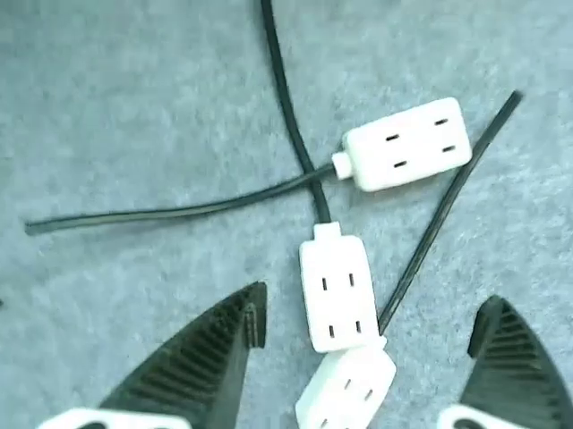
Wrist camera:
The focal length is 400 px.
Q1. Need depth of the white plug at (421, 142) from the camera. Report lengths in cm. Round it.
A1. That's 19 centimetres.

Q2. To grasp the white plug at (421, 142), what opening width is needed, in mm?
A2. Probably around 31 millimetres.

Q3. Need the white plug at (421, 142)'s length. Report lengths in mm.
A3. close to 62 millimetres

